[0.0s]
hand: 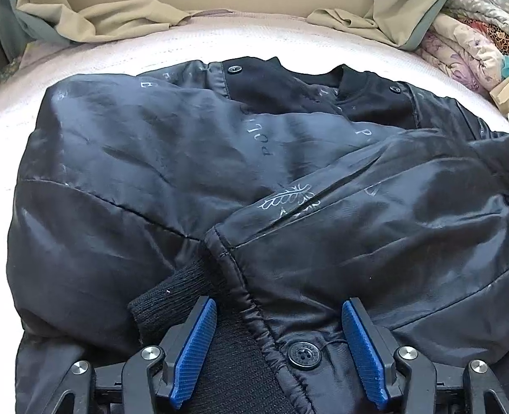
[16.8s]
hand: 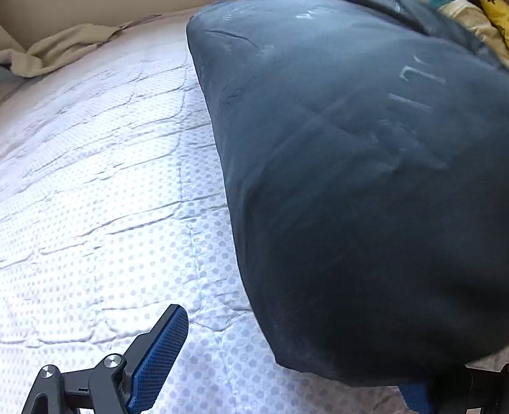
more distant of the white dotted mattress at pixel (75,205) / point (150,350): The white dotted mattress at pixel (75,205).
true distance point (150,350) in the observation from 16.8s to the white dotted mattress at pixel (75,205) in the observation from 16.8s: 16.4 cm.
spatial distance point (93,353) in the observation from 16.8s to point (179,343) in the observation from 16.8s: 7.4 cm.
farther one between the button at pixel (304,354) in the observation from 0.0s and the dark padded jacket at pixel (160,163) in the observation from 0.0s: The dark padded jacket.
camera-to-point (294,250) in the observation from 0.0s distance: 10.8 cm.
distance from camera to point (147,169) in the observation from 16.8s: 19.4 cm.
